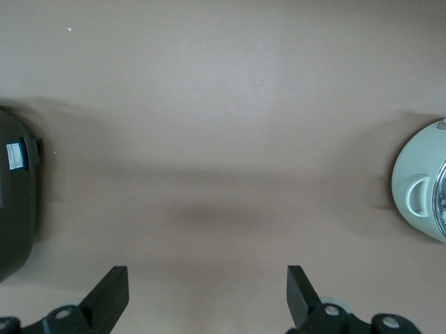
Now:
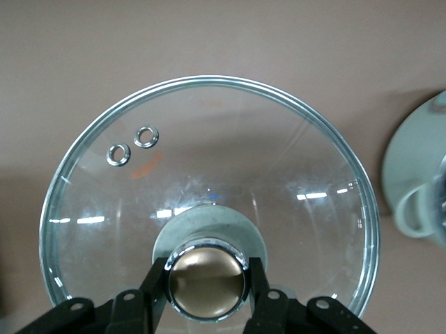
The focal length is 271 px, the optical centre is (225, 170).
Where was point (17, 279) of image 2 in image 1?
[60, 209]
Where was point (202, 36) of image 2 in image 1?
[277, 36]
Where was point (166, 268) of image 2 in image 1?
moved
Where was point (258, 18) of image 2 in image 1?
[322, 33]
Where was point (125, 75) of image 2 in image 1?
[208, 52]
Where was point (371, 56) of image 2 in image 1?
[399, 80]
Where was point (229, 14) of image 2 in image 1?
[301, 24]
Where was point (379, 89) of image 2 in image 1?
[400, 107]
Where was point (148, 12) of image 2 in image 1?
[239, 8]
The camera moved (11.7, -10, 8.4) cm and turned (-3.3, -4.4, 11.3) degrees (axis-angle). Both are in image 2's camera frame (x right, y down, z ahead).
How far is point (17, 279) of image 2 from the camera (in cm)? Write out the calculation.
Match in image 1: (60, 209)
Lens distortion: small
With the camera's turn undone = (60, 209) rotated by (3.3, 4.4, -11.3) degrees = (97, 220)
Disparity in x = 97 − 17 = 80 px
Pixels from centre = 97 − 225 = -128 px
Depth = (focal length × move right − pixels from centre × move ahead) / disparity = (271 × 11.7 − (-128) × 8.4) / 80 = (3170.7 − (-1075.2)) / 80 = 4245.9 / 80 = 53.1 cm
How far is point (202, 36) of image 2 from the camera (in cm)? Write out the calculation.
Match in image 1: (277, 36)
Lens distortion: small
With the camera's turn undone = (277, 36) rotated by (3.3, 4.4, -11.3) degrees = (270, 4)
Disparity in x = 270 − 202 = 68 px
Pixels from centre = 270 − 225 = 45 px
Depth = (focal length × move right − pixels from centre × move ahead) / disparity = (271 × 11.7 − 45 × 8.4) / 68 = (3170.7 − 378) / 68 = 2792.7 / 68 = 41.1 cm
